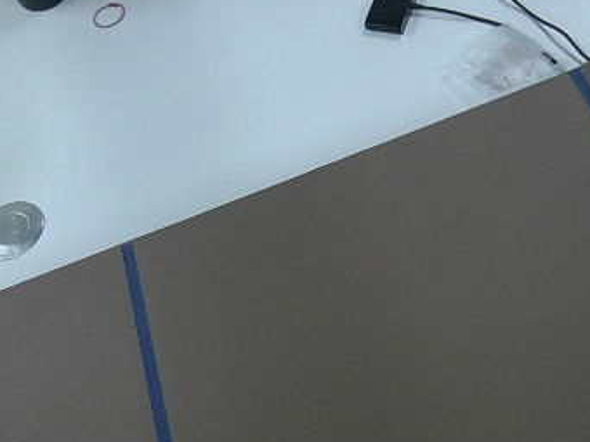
From the lens, the point at [372, 345] is about 57.7 centimeters away.
The distance from the camera to the point at [391, 352] is 57.0 centimeters.
The Euclidean distance from the point at [78, 363] to the point at [80, 279] measures 7.2 centimeters.
